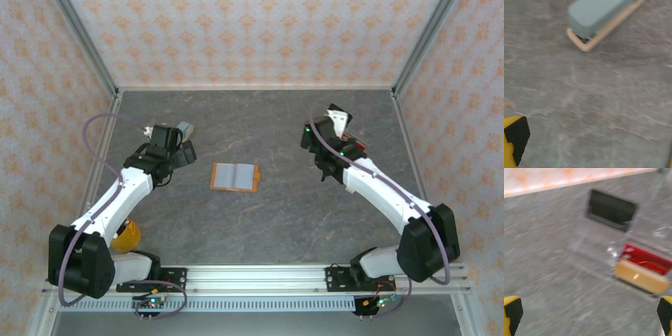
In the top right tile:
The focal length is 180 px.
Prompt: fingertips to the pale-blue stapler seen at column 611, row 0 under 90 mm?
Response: nope

